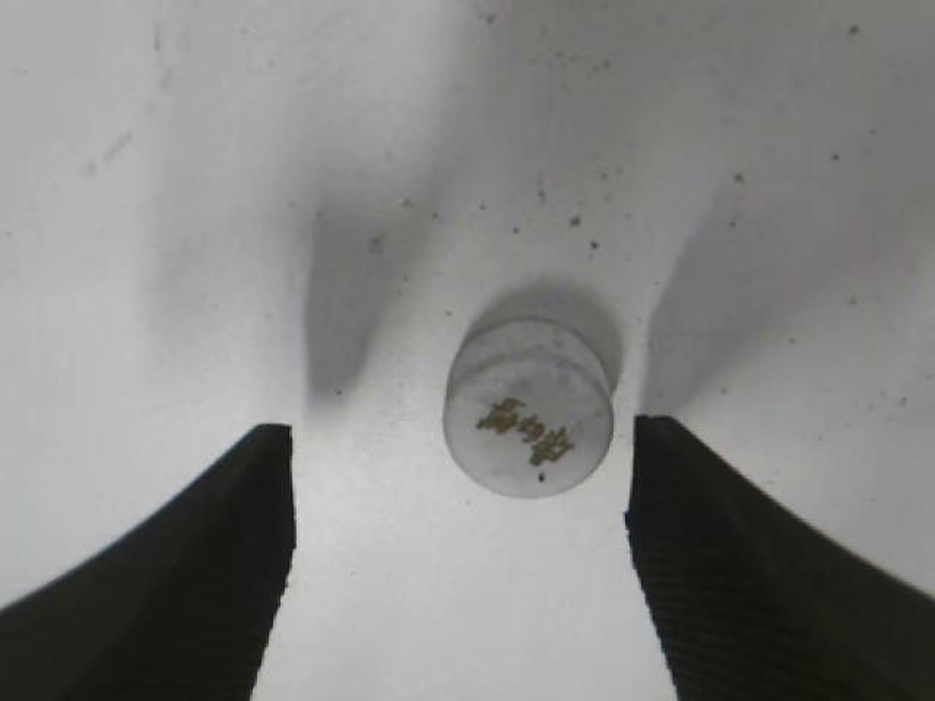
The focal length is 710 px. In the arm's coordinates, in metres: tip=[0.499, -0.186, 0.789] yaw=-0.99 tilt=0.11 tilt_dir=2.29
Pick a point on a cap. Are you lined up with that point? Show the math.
Cap: pixel (526, 409)
Spot straight below the gripper: (464, 474)
Offset right in the picture ~ 0.010 m
Offset up in the picture ~ 0.015 m
Picture right, in the arm's axes = (cos(yaw), sin(yaw)) = (cos(-0.99), sin(-0.99)) = (0.549, -0.836)
Picture up, in the arm's axes = (-sin(yaw), cos(yaw)) = (0.836, 0.549)
Move = offset right * picture right + offset up * picture up = 0.010 * (0.549, -0.836) + 0.015 * (0.836, 0.549) = (0.018, 0.000) m
Target = tip + move = (0.499, -0.186) + (0.018, 0.000) = (0.517, -0.186) m
Length of the move = sqrt(0.018**2 + 0.000**2) = 0.018 m
Lined up (within 0.02 m)? 0.018 < 0.02, so yes
